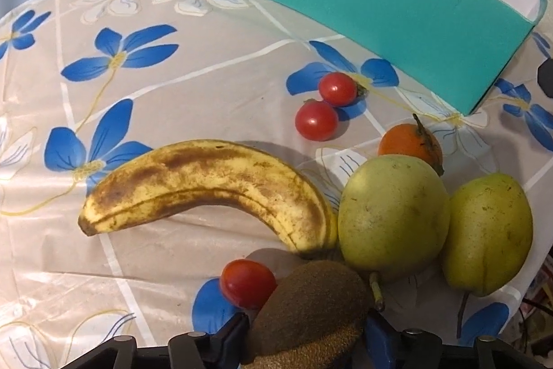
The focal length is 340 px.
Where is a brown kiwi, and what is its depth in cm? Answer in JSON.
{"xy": [303, 335], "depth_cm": 12.3}
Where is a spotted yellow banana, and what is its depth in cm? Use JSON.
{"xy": [173, 179], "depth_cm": 16.1}
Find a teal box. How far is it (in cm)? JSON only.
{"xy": [448, 14], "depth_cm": 19.9}
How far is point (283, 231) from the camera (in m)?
0.172
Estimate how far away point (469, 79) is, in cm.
23.2
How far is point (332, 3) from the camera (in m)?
0.255
